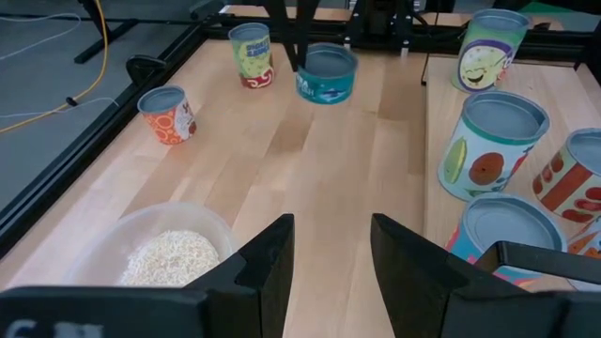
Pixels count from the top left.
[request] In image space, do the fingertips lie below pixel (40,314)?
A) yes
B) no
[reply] B
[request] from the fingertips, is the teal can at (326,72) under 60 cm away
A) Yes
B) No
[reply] A
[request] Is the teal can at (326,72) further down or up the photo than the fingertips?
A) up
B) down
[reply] A
